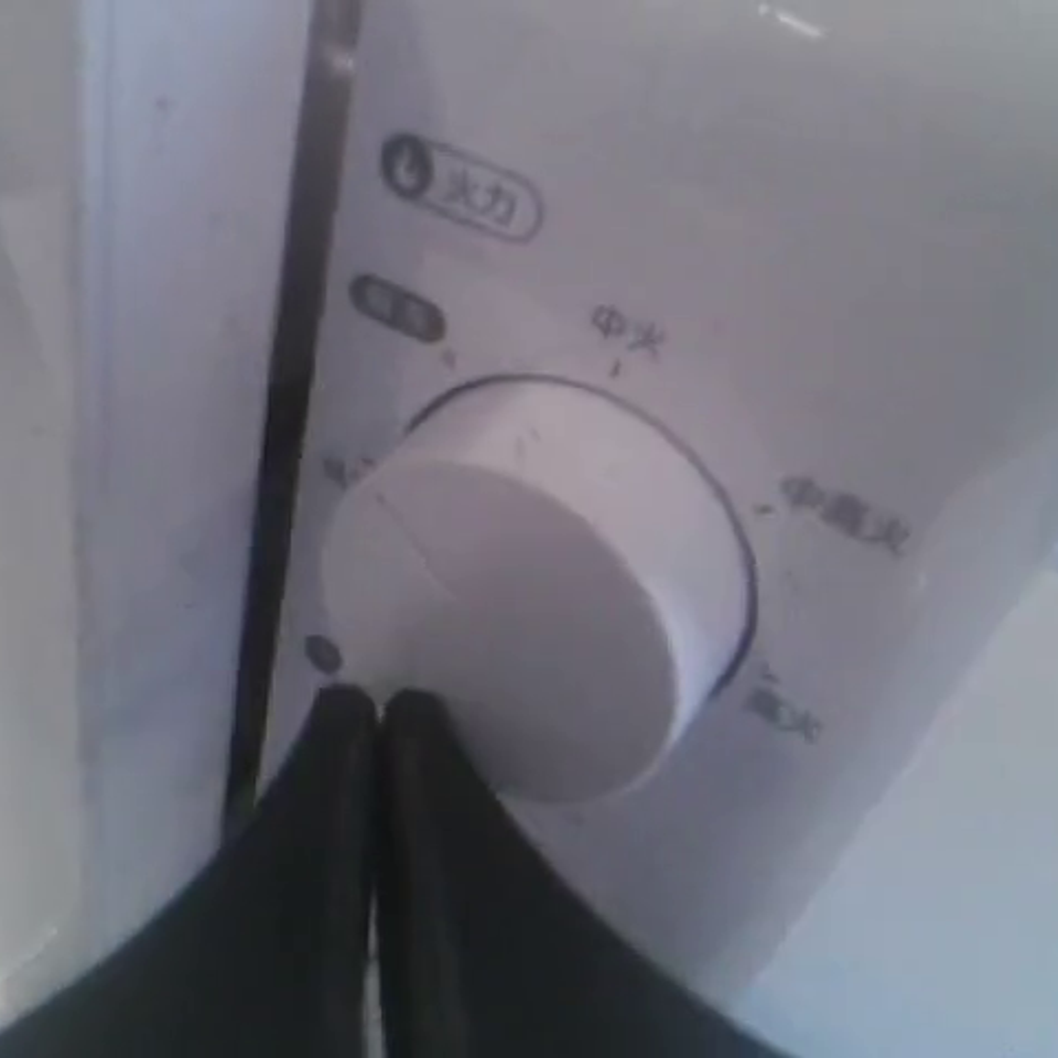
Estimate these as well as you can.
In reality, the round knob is 4 cm wide.
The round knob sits 10 cm from the camera.
